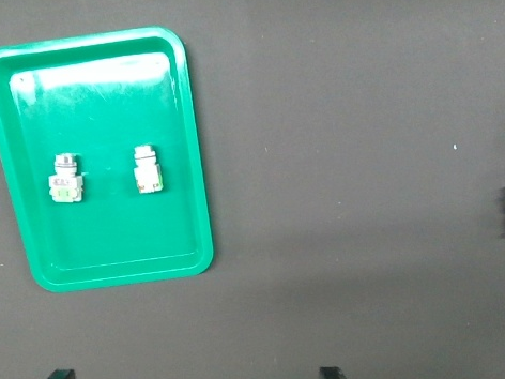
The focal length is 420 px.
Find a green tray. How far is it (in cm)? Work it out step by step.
Location: (92, 97)
Endpoints: (79, 37), (114, 284)
Size in pixels = √((114 − 79)² + (284 − 37)²) = 249 px
Real size ≈ 33.2 cm
Distance = focal length × real size / size in pixels = 420 × 33.2 / 249 = 56.0 cm
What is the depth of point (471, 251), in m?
0.620
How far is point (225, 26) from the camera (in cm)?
53.6
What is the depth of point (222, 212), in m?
0.600
